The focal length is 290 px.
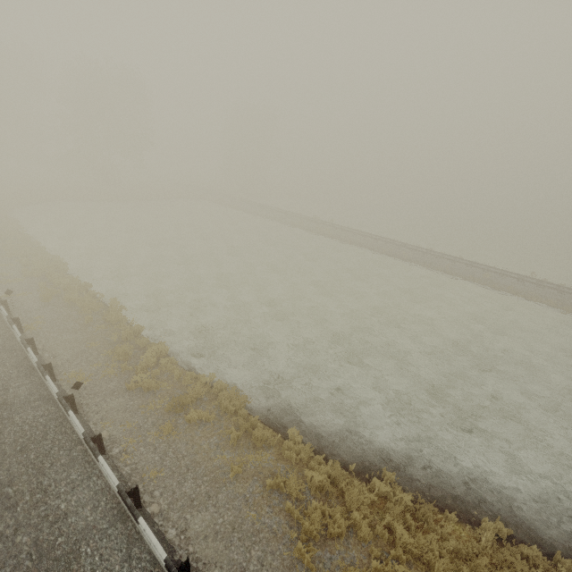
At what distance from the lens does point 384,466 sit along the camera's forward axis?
9211mm

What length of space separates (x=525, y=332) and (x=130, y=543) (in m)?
23.8

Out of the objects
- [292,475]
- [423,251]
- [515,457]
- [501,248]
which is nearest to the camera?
[292,475]

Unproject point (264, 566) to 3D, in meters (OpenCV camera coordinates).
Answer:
(-0.47, 6.30, 6.43)

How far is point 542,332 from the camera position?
19.7 m

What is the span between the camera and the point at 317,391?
1209cm

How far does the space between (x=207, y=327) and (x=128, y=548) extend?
9.90 meters

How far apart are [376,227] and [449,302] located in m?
27.5

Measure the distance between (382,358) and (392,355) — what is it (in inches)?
32.0

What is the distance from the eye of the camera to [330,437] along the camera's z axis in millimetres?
9945

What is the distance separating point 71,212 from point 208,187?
105 feet

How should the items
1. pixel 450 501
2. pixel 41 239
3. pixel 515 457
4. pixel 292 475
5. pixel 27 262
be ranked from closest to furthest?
pixel 292 475
pixel 450 501
pixel 515 457
pixel 27 262
pixel 41 239

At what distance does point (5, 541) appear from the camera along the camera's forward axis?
6.10 m

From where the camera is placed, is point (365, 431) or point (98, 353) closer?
point (365, 431)

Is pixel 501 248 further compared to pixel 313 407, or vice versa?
pixel 501 248

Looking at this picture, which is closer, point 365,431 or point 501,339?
point 365,431

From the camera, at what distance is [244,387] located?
459 inches
